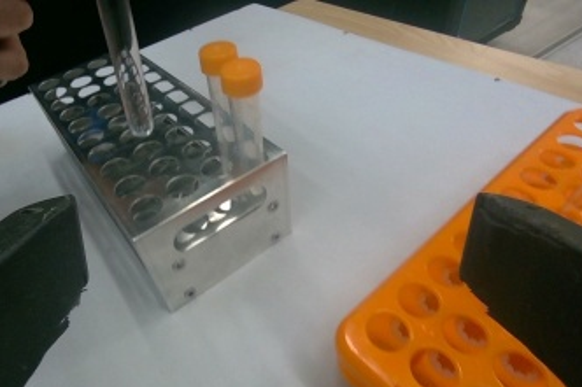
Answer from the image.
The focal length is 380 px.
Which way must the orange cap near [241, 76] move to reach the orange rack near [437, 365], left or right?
right
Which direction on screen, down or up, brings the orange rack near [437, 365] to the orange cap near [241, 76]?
up
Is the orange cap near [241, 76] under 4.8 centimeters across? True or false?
true
